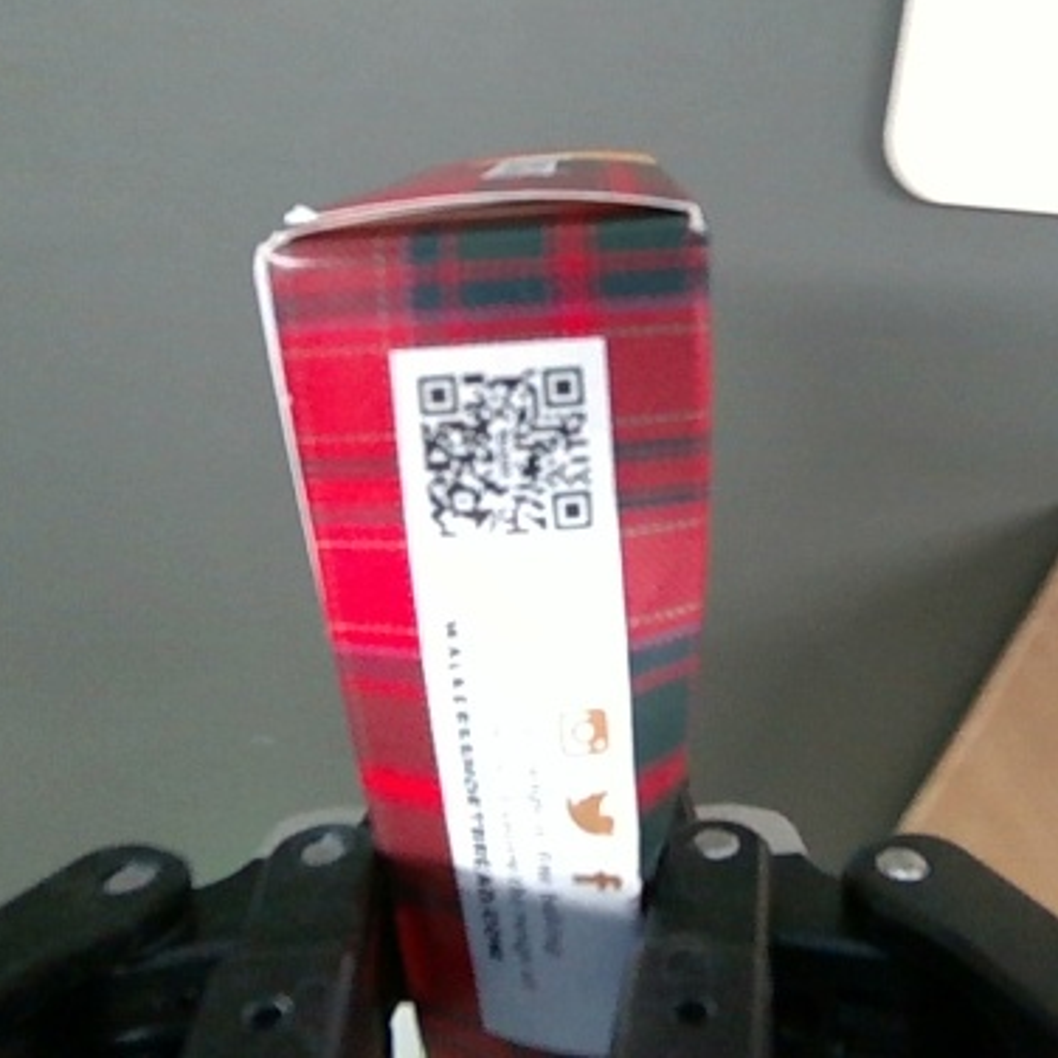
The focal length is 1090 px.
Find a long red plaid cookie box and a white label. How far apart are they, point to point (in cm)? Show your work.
Long red plaid cookie box: pixel (488, 327), depth ≈ 10.2 cm
White label: pixel (507, 474), depth ≈ 10.7 cm
Gap across the image ≈ 1.4 cm
Depth gap = 10.7 - 10.2 = 0.5 cm
Straight-line distance = √(gap across the image² + depth gap²) = √(1.4² + 0.5²) = 1.5 cm
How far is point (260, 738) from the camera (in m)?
0.65
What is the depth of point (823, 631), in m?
0.63
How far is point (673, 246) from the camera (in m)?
0.10
